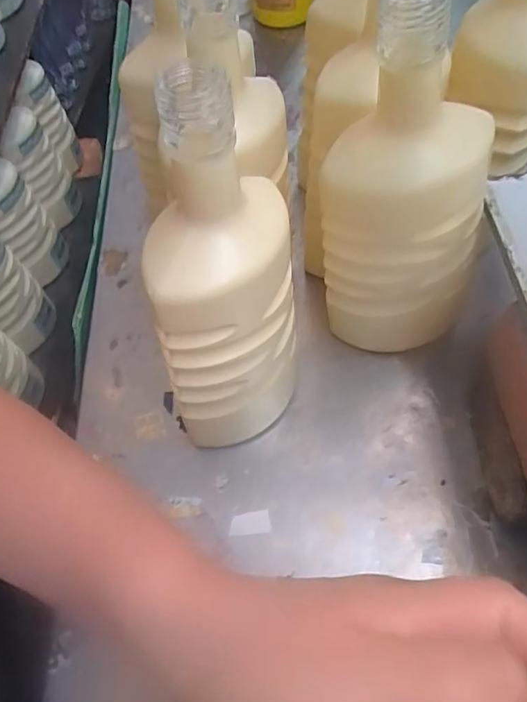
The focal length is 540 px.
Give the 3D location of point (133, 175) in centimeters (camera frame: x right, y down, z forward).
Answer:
(-13.1, -17.7, 53.1)

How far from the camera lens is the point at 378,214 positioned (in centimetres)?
30.4

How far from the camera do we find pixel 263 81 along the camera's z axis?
1.091 ft

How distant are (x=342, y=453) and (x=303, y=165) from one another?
269 millimetres

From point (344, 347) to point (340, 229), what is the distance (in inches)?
5.15

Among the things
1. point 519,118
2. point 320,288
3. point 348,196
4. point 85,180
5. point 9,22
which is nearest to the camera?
point 348,196

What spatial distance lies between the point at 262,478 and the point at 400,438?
10.2 cm

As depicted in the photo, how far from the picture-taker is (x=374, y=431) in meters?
0.40

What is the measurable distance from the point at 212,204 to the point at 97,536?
0.16m

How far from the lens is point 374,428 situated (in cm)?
40.0

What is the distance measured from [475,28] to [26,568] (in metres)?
0.42

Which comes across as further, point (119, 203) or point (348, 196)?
point (119, 203)

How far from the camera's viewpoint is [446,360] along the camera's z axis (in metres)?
0.42

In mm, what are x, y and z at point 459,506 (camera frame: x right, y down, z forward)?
(128, 101, 369)

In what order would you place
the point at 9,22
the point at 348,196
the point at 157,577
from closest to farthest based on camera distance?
the point at 157,577
the point at 348,196
the point at 9,22

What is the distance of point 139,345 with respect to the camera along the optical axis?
0.44m

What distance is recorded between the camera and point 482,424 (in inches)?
15.12

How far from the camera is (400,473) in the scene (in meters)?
0.38

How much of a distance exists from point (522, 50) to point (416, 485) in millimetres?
287

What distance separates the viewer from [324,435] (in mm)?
397

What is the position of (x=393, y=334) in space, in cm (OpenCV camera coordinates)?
(9.5, -1.3, 40.6)

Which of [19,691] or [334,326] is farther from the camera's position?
[334,326]

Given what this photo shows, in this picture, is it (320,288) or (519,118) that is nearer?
(519,118)
